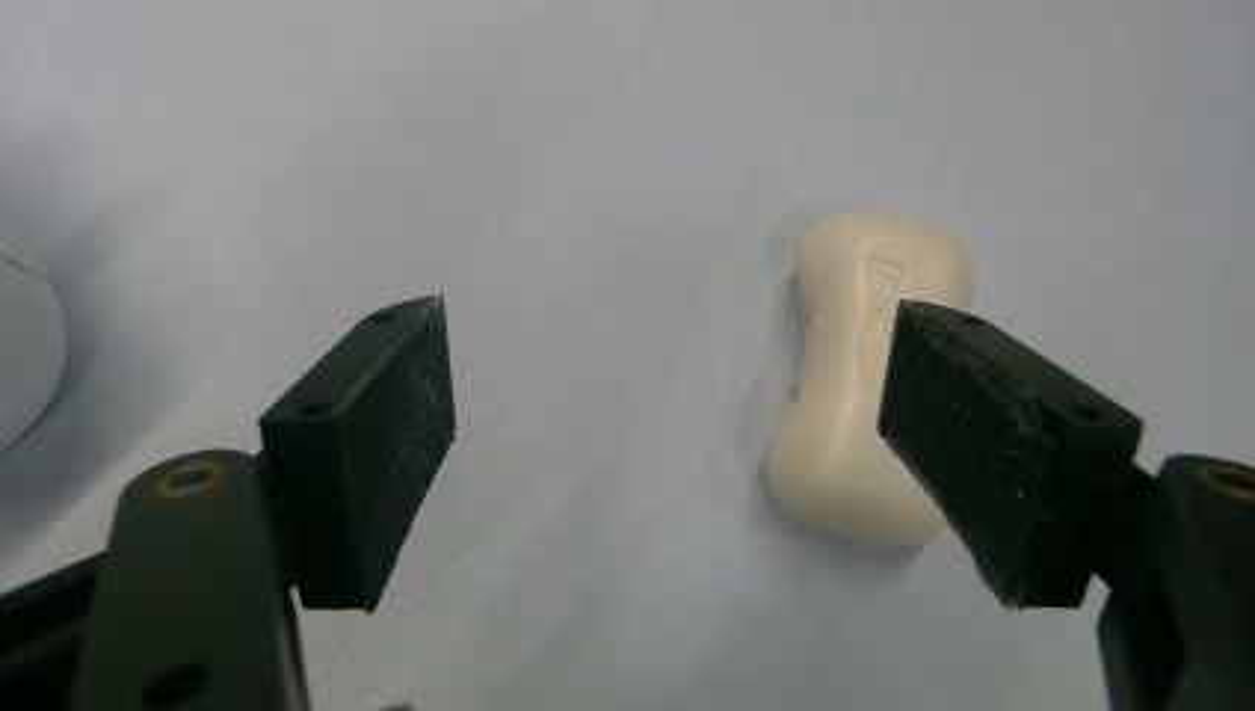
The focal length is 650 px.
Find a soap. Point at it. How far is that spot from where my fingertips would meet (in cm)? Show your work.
Where the fingertips would meet: pixel (656, 328), depth ≈ 10.8 cm
Soap: pixel (865, 389), depth ≈ 16.7 cm
Forward = object depth − fingertip depth = 16.7 − 10.8 = 5.9 cm
Right of the fingertips ≈ 5.7 cm
Down from the fingertips ≈ 1.3 cm
Total distance = √(forward² + right² + down²) = √(5.9² + 5.7² + 1.3²) = 8.3 cm
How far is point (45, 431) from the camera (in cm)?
19.3
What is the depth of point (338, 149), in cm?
21.7
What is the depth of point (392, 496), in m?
0.086
